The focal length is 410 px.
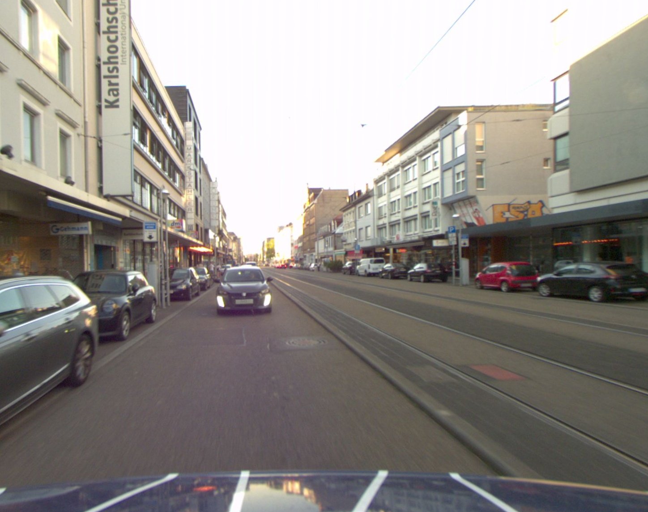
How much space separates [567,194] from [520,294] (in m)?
6.81

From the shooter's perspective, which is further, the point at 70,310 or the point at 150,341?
the point at 150,341

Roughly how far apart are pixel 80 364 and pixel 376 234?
51598mm

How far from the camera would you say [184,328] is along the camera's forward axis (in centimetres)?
1028

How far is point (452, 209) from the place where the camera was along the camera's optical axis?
3764cm

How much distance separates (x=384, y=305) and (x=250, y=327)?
595 cm

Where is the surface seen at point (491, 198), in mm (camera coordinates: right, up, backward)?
(11884, 4214, -33612)

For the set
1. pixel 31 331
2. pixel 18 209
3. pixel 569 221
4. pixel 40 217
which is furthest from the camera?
pixel 569 221

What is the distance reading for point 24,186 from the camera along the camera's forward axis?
25.1ft

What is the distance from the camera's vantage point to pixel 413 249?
43481 millimetres

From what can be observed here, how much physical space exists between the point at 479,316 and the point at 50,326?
1069 cm

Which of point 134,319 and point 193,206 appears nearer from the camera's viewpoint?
point 134,319

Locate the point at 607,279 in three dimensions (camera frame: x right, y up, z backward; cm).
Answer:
(953, -85, -1647)

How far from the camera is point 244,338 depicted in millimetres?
8882

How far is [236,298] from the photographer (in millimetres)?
11728

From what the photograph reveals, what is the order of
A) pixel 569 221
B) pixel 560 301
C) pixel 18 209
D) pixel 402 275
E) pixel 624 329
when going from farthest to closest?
pixel 402 275 > pixel 569 221 > pixel 560 301 > pixel 624 329 > pixel 18 209

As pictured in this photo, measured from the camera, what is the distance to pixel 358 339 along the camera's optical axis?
8319mm

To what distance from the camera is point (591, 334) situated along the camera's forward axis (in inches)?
373

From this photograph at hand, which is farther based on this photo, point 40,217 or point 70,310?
point 40,217

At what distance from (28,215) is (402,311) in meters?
11.0

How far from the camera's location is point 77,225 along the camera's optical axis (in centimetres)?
1152

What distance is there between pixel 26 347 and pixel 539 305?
54.7 ft

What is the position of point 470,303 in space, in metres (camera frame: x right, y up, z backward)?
(4.95, -1.73, -15.81)
